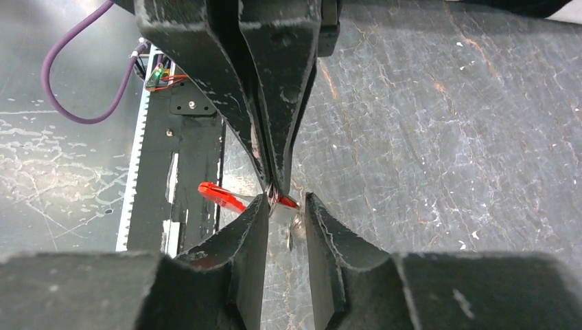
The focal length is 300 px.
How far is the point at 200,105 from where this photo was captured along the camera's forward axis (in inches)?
17.25

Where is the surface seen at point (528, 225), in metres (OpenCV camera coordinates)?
(0.332, 0.083, 0.408)

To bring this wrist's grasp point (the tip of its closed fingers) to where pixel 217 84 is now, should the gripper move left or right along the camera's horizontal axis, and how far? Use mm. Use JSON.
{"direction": "left", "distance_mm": 25}

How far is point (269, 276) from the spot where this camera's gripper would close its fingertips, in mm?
264

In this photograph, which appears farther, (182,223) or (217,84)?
(182,223)

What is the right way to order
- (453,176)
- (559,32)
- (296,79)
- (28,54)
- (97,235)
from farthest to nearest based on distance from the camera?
(559,32) > (28,54) > (453,176) > (97,235) > (296,79)

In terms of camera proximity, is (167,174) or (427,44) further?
(427,44)

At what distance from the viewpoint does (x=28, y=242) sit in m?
0.38

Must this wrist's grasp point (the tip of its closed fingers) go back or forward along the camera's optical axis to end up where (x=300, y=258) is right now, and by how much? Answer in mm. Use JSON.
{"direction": "forward", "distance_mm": 238}

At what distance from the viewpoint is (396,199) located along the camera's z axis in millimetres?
415

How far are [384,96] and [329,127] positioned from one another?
0.10 m

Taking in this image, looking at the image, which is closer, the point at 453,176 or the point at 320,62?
the point at 453,176

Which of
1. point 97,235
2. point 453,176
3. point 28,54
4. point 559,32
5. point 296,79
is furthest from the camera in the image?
point 559,32

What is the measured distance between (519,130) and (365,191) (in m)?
0.26

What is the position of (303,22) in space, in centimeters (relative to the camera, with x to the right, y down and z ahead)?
(0.4, -3.8, 7.8)

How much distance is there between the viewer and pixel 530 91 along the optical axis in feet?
1.54

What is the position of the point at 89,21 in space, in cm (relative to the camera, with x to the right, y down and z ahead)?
(-23.2, -16.7, 34.1)

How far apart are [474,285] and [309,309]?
0.38 metres

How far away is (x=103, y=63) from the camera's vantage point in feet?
1.52

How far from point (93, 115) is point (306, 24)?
1.530 feet

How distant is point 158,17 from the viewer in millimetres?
79

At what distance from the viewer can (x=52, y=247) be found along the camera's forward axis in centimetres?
38.1

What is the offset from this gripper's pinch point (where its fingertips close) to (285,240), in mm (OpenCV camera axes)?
(-3, 82, 244)

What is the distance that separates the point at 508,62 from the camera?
1.594 ft

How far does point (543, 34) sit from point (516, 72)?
3.91 inches

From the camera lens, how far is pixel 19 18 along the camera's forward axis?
48.2cm

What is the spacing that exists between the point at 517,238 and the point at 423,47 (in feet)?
1.05
